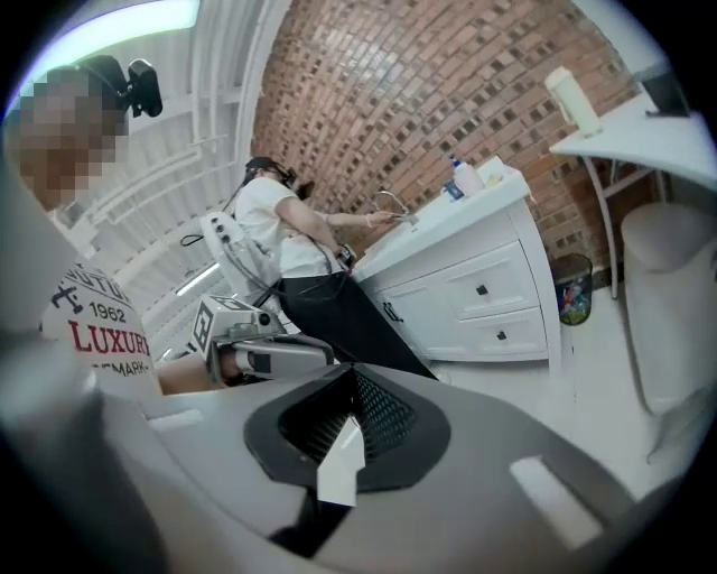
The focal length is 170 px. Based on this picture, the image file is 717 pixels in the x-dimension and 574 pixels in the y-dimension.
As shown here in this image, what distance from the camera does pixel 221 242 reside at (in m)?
0.480

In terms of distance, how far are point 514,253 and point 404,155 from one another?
82.6 cm

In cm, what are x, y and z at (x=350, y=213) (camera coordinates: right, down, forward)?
(-7.7, -56.3, 130.8)

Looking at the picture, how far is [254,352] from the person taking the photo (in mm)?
154

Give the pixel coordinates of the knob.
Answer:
(482, 290)

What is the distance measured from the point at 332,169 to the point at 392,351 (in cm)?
129.5

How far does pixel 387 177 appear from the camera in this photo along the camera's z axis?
3.183 feet

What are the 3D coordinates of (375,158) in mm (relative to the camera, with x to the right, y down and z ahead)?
(103, -789, 927)

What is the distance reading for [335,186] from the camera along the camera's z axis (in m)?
1.224

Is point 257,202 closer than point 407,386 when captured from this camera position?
No

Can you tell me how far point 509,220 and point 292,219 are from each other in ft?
2.223

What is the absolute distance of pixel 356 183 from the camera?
43.80 inches

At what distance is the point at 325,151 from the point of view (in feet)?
3.511

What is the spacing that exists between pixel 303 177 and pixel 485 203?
1.505 meters

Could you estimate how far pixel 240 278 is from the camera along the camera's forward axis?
0.527m

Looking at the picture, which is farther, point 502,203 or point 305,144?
point 305,144

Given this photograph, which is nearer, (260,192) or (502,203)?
(502,203)

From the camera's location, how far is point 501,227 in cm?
34.6
